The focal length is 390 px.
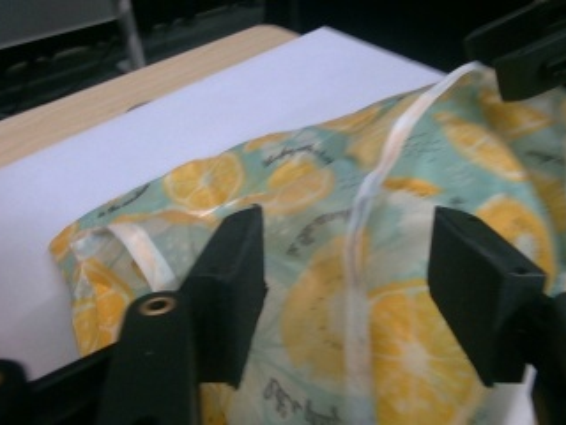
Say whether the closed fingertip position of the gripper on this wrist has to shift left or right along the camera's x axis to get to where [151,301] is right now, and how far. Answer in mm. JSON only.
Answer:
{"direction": "left", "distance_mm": 41}

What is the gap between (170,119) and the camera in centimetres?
34.1

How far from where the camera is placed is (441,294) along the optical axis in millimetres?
85

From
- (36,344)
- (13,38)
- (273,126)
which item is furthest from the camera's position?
(13,38)

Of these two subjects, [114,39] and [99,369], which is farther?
[114,39]

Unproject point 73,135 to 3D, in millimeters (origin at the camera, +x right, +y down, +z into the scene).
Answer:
(-169, -62, 324)

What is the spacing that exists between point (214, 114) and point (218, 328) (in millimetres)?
302

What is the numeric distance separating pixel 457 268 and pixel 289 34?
0.480m

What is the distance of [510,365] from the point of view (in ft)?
0.222

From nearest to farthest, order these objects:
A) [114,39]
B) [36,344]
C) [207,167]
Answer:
[36,344], [207,167], [114,39]

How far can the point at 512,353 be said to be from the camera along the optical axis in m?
0.067

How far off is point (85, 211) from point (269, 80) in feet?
0.708

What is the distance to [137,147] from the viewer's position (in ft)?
1.030

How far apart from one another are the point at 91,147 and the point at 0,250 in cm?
10.2

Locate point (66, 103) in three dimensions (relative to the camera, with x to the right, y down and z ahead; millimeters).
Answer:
(-209, -106, 389)

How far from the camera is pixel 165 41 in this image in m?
2.059

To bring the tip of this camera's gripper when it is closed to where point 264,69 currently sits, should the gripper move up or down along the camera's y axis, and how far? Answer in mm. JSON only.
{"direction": "up", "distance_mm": 156}

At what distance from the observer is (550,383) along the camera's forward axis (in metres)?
0.059

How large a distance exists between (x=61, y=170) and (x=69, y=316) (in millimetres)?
127

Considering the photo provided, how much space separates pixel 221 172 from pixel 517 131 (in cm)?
18.4

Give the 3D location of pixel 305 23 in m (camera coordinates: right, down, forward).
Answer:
(0.047, -0.390, 0.792)

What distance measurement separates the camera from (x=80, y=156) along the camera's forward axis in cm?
30.5

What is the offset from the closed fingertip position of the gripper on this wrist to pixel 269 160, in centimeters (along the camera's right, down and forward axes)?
(-2.7, -4.2, 14.3)

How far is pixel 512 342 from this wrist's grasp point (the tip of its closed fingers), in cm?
5.4

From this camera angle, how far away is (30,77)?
175.7 centimetres

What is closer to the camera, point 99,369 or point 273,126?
point 99,369
